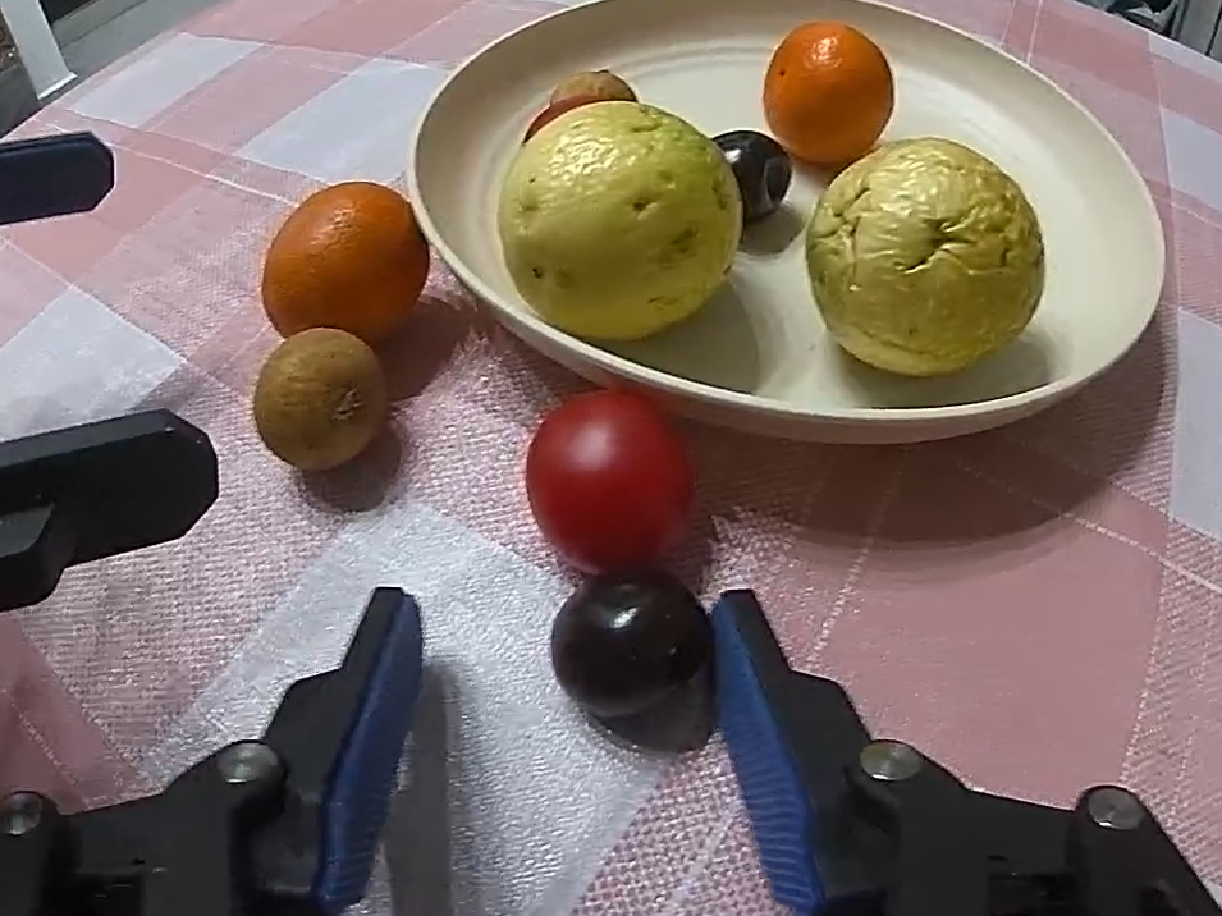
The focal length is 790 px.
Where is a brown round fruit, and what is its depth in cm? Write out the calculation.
Location: (320, 399)
Opposite edges: (305, 332), (332, 467)
Apparent span = √((332 - 305)² + (467 - 332)²) = 138 px
Physical span ≈ 2.7 cm
Depth = focal length · physical span / apparent span = 790 · 2.7 / 138 = 15.5 cm
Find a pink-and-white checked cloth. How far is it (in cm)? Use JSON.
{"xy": [1180, 578], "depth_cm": 12.2}
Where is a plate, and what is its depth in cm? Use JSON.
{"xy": [754, 365], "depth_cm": 16.3}
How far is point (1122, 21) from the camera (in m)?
0.298
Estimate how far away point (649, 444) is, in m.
0.127
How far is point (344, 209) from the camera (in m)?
0.163
